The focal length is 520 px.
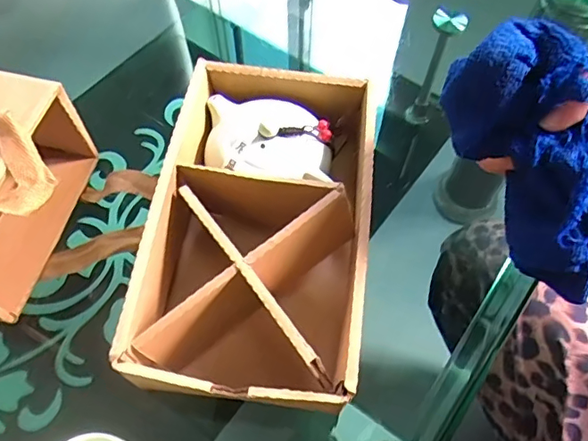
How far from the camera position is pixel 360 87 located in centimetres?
36.9

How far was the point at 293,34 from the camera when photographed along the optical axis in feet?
8.393

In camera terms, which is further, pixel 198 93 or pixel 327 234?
pixel 198 93

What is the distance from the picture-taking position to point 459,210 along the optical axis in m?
0.879

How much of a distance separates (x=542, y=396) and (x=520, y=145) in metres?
0.311

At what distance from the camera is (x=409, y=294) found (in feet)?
3.058

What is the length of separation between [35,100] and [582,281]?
1.141ft

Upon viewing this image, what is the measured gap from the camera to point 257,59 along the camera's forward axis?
239.5 cm

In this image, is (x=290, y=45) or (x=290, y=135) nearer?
(x=290, y=135)

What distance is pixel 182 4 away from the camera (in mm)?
2651

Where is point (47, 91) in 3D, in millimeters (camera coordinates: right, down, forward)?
(-160, -84, 342)

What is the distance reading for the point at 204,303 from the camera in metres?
0.291

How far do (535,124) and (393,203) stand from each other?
22.18 inches

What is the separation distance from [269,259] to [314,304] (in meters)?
0.075

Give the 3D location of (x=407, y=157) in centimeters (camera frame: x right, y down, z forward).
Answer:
(16.6, -9.2, 74.9)

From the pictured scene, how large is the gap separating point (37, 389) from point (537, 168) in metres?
0.466

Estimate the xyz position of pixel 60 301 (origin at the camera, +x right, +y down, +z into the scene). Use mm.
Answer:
(-234, 81, 526)

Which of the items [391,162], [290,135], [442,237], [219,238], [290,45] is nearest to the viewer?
[219,238]

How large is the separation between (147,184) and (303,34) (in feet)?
7.785

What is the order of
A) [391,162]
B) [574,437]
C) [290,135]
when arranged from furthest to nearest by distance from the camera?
[391,162] > [574,437] > [290,135]

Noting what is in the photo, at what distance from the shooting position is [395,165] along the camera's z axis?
77.0 cm

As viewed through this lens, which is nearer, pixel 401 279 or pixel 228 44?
pixel 401 279

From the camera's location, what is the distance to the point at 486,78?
9.96 inches
